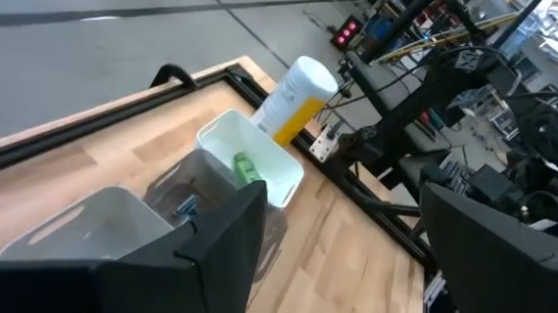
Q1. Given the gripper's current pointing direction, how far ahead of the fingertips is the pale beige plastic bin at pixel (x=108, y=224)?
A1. 0.258m.

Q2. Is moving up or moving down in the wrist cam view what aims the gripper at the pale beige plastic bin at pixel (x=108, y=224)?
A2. Down.

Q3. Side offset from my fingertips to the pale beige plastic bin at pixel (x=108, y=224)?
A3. 0.289m to the left.

